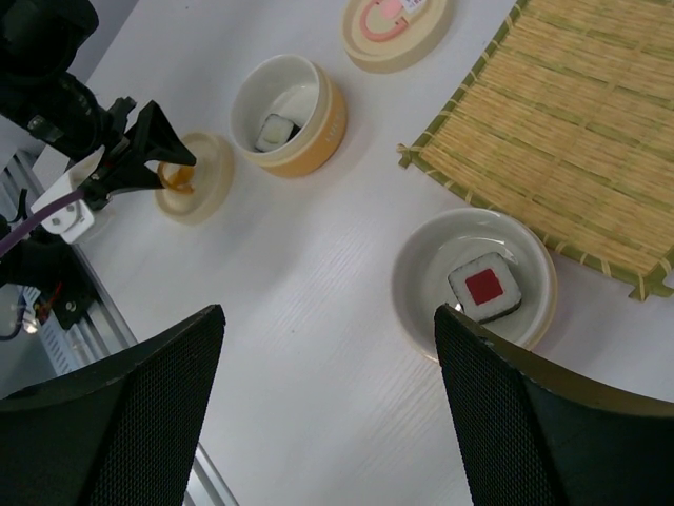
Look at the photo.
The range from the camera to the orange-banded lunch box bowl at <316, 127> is 0.382 metres.
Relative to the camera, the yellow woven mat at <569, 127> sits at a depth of 0.321 metres.
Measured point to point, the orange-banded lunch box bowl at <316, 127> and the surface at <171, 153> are 0.161 metres apart.
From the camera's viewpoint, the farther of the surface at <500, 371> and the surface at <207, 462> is the surface at <207, 462>.
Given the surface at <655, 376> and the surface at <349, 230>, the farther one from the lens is the surface at <349, 230>.
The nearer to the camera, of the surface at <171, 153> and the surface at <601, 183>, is the surface at <601, 183>.
